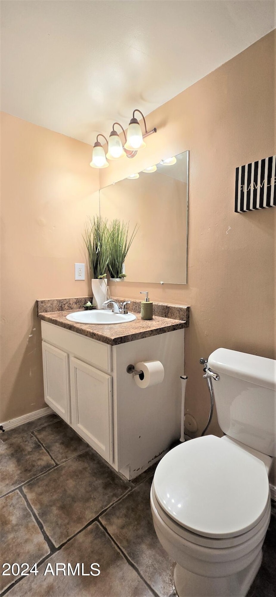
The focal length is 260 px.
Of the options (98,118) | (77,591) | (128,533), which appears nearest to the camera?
(77,591)

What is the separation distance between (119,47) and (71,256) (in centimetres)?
124

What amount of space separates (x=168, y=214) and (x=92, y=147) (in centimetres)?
100

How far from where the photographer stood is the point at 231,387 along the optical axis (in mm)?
1049

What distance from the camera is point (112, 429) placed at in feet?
3.94

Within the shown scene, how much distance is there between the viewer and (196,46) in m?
1.17

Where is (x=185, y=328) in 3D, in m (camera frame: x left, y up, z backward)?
(-0.28, -0.18, -1.51)

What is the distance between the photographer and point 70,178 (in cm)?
194

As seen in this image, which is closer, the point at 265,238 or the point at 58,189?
the point at 265,238

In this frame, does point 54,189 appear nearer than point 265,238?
No

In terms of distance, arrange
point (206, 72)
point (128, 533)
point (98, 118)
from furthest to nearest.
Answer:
1. point (98, 118)
2. point (206, 72)
3. point (128, 533)

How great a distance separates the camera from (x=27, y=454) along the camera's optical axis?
4.99 ft

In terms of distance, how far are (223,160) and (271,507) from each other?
1.67 meters

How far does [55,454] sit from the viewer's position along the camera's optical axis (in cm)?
151

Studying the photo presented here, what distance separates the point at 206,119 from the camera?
4.42 feet

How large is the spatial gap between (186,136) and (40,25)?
32.0 inches

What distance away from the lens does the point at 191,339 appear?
1496mm

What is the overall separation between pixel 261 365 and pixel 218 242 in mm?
637

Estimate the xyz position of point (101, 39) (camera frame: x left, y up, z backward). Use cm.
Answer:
(16, 116, -115)

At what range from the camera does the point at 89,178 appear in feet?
6.73

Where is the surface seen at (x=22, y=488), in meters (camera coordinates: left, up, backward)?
(0.58, -0.95, -1.28)

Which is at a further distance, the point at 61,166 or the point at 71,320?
the point at 61,166

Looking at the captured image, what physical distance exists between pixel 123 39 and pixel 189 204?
0.79 meters
